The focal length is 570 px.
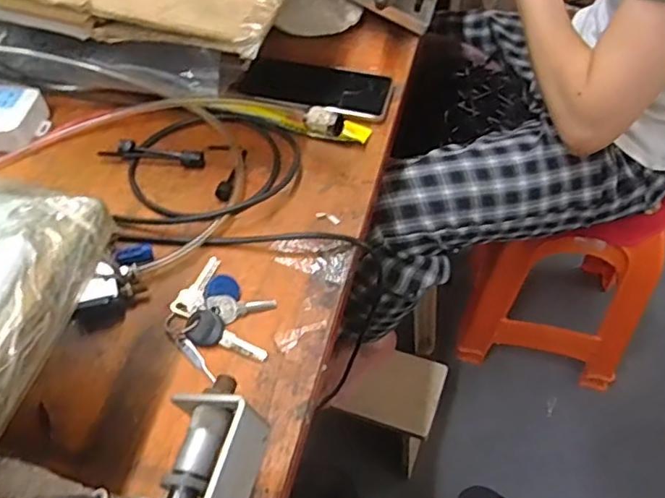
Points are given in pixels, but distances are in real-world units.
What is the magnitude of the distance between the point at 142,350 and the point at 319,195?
8.43 inches

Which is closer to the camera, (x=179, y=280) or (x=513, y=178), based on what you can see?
(x=179, y=280)

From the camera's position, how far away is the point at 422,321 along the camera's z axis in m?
1.192

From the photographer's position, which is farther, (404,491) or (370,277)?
(404,491)

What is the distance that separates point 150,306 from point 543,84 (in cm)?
48.1

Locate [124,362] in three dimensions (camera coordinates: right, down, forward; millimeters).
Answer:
(-159, 89, 446)

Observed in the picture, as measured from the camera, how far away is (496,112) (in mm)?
897

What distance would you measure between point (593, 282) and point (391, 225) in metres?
0.952

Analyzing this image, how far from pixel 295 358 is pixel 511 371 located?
87.0 centimetres

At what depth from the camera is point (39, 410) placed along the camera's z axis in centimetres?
41.9

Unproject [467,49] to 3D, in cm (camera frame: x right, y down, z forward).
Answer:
(24.3, -35.3, 103.5)

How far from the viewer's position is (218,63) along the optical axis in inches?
24.12

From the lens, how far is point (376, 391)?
96.7 cm

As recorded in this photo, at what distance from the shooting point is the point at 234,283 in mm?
478

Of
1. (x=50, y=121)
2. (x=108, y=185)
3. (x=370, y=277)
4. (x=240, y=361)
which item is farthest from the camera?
(x=370, y=277)

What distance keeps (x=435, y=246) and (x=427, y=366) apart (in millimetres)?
384

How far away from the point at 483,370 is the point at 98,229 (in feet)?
3.219

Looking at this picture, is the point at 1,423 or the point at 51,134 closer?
the point at 1,423

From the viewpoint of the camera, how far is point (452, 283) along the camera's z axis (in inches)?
57.25

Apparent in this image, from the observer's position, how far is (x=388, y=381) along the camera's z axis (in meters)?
0.979

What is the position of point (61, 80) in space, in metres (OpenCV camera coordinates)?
(-0.280, -0.173, 0.635)

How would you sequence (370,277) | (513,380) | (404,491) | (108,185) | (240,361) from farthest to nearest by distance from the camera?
(513,380)
(404,491)
(370,277)
(108,185)
(240,361)

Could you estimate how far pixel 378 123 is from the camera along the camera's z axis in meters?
0.620
